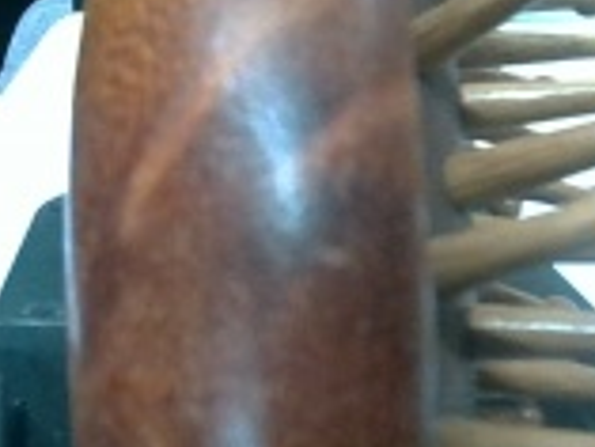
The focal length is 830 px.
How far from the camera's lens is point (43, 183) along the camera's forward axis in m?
0.458

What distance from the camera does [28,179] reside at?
464 millimetres

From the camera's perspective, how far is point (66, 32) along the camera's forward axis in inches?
22.44

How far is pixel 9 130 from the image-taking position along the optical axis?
497 millimetres

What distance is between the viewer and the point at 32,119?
495mm
